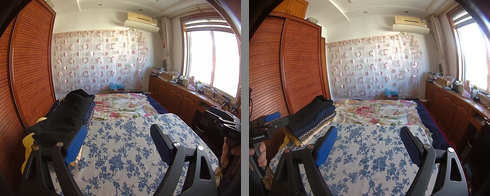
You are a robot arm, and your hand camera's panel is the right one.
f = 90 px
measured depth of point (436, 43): 5 feet
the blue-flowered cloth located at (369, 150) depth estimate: 1 foot
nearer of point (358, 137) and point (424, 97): point (358, 137)
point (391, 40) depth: 6 feet
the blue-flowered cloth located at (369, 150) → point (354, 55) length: 7 feet
